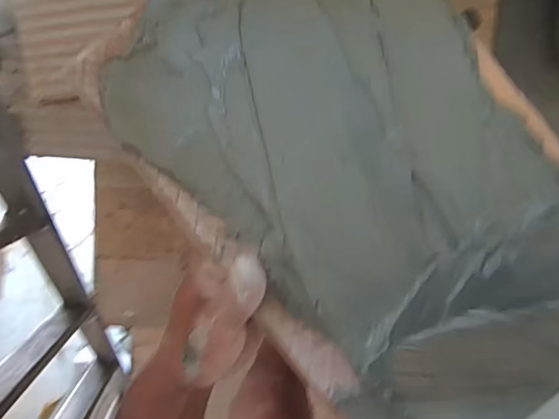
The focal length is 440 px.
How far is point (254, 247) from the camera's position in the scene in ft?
0.844

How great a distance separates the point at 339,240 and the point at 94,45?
0.183 metres

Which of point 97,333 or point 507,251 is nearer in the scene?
point 507,251

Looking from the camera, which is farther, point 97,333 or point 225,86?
point 97,333

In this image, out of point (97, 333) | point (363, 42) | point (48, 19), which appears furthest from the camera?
point (97, 333)

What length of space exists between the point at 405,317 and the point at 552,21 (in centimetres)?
29.9

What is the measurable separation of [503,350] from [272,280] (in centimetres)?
12.7

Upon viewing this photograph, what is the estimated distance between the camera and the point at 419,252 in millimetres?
255

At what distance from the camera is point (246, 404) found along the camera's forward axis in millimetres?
392

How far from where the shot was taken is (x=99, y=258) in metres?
0.590

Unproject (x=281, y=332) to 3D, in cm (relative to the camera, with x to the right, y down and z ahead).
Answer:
(0.1, 7.2, 26.3)

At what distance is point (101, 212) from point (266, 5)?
420 mm

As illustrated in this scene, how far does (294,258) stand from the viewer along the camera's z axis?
253mm

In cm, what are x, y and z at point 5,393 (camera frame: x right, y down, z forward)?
(-22.0, 14.6, 35.9)

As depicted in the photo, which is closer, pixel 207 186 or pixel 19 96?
pixel 207 186

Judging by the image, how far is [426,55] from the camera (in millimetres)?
247

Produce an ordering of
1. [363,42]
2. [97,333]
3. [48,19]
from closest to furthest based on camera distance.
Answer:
1. [363,42]
2. [48,19]
3. [97,333]

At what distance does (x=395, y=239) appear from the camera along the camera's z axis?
0.833ft

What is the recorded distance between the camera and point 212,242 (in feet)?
0.845

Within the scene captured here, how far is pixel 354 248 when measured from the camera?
25.3 centimetres

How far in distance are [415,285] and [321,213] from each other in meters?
0.069

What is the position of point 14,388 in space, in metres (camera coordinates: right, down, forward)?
(-0.217, 0.146, 0.367)

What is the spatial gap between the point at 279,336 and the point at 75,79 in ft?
0.627
